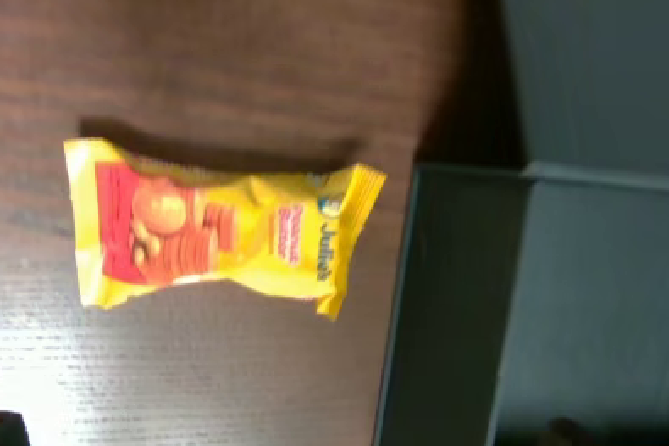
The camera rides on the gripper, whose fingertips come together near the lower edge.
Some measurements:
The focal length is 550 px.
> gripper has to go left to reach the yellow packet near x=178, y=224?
yes
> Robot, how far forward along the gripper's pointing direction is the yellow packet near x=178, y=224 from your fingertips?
11.9cm
